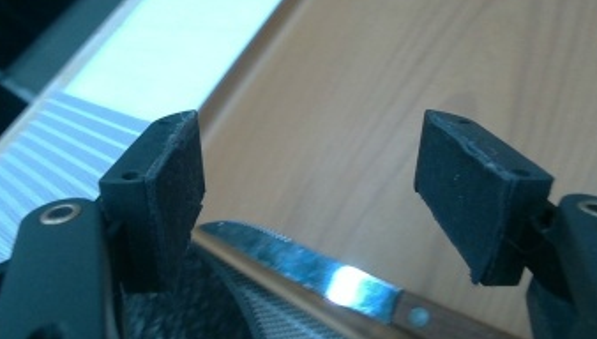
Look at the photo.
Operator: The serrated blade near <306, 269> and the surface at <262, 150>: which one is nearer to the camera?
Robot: the serrated blade near <306, 269>
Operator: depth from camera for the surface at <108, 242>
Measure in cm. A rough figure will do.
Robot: 7 centimeters
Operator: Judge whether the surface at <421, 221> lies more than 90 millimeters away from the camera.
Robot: yes
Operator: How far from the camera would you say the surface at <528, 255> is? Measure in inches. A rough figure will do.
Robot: 3 inches
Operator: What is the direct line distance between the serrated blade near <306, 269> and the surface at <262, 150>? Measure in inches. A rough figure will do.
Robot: 3 inches
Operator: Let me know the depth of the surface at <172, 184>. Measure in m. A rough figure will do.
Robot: 0.08 meters
